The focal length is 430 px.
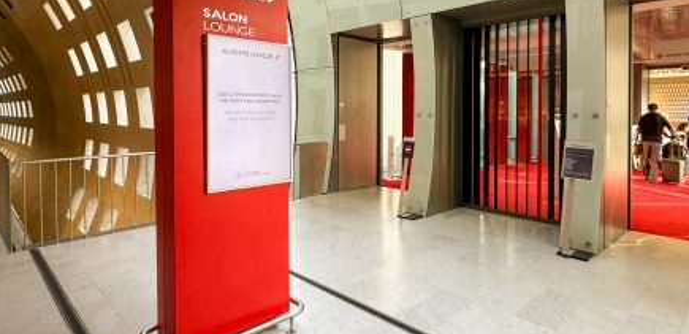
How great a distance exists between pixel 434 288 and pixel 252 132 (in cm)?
200

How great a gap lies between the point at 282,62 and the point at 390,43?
18.6 feet

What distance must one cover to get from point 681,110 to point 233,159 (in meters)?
18.2

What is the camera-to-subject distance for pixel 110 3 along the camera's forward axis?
12.6m

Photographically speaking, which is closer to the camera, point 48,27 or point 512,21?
point 512,21

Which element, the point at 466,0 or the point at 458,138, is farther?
the point at 458,138

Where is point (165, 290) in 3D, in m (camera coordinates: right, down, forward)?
(-1.00, 0.69, 2.58)

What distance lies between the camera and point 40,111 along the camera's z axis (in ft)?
86.3

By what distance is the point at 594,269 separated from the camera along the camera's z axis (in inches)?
153

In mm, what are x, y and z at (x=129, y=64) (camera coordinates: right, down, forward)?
(-6574, -3197, 13919)

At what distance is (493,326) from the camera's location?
2.90 m

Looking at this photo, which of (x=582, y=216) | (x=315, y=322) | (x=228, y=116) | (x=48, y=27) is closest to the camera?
(x=228, y=116)

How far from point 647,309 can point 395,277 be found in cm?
195

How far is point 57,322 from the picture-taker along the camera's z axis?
10.4 ft

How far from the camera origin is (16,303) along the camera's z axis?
349cm

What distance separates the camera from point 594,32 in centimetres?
410

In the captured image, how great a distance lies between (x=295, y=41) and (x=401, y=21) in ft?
7.99

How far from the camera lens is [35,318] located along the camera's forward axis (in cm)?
323

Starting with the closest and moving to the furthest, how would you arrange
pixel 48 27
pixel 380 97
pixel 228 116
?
pixel 228 116 → pixel 380 97 → pixel 48 27

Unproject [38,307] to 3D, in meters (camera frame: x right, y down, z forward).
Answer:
(-2.20, 1.01, 3.42)

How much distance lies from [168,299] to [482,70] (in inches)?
235

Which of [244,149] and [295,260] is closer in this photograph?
[244,149]

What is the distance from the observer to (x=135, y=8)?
458 inches
